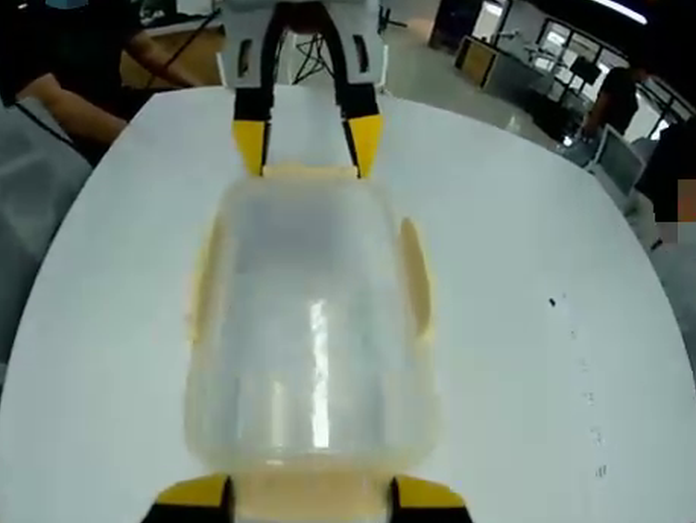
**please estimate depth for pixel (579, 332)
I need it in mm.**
About 317 millimetres

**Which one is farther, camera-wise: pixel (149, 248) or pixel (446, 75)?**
Pixel (446, 75)

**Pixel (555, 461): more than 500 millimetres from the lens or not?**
Nope

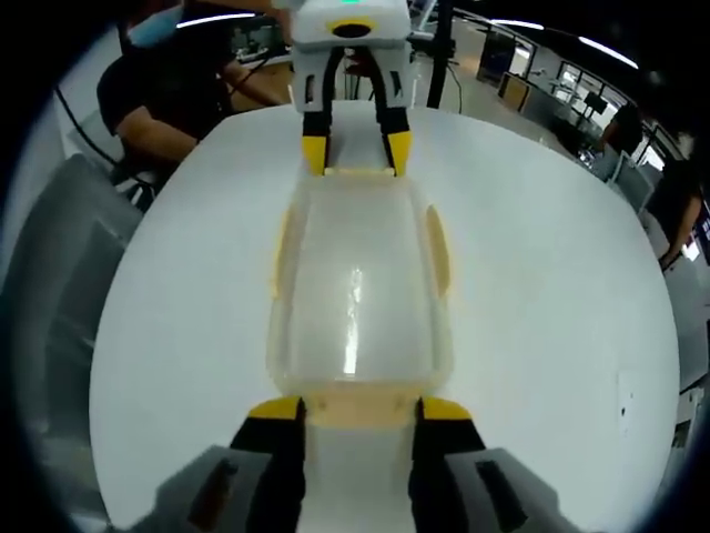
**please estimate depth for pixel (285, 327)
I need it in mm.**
About 140 millimetres

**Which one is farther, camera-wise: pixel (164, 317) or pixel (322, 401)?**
Pixel (164, 317)

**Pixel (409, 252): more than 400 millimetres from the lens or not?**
Nope

